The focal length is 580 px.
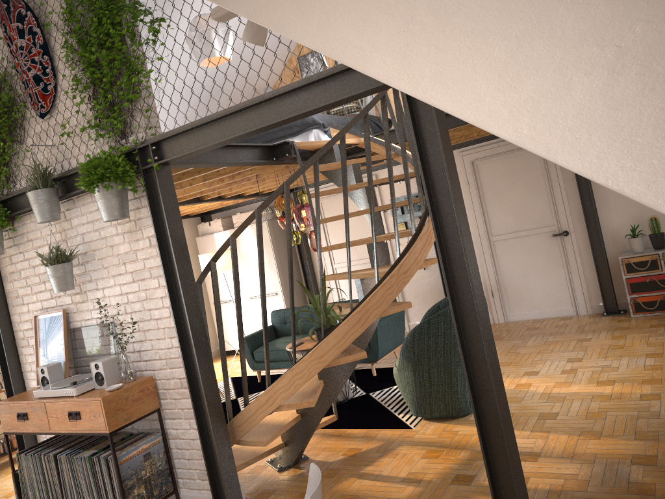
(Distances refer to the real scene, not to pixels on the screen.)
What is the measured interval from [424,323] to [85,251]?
104 inches

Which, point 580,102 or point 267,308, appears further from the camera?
point 267,308

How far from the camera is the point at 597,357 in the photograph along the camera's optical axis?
536cm

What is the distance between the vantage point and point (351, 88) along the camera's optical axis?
3.00 metres

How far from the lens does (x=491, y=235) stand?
7.50 metres

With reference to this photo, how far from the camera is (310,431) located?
4.19 metres

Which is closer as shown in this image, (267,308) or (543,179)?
(543,179)

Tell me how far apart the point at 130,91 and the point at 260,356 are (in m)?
4.18

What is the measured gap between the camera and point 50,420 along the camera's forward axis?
3998 mm

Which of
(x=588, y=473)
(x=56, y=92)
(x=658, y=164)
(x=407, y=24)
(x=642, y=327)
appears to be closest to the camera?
(x=658, y=164)

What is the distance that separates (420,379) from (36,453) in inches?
115

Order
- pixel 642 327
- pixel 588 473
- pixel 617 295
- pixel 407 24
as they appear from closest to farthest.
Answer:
pixel 407 24, pixel 588 473, pixel 642 327, pixel 617 295

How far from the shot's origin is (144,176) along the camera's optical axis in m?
3.79

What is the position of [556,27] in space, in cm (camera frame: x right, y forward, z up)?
(30, 78, 27)

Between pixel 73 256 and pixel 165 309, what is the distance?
873 millimetres

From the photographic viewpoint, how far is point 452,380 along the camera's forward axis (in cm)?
448

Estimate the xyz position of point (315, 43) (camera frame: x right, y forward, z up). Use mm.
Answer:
(-29, 975, 308)

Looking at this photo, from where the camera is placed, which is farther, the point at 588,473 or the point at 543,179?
the point at 543,179

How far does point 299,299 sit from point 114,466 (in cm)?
535

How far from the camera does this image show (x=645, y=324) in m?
6.05

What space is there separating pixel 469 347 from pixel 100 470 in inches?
103

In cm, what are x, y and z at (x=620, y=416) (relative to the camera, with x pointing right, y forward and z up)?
(200, 399, -133)

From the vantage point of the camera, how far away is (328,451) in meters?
4.52
